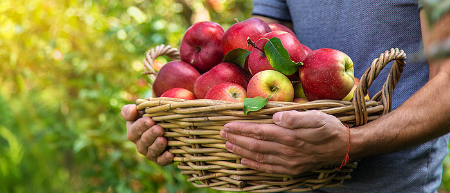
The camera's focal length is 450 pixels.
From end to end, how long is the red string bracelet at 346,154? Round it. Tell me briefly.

Approximately 6 centimetres.

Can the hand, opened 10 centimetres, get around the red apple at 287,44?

Yes

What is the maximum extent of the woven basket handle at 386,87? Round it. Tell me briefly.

12 centimetres, roughly.

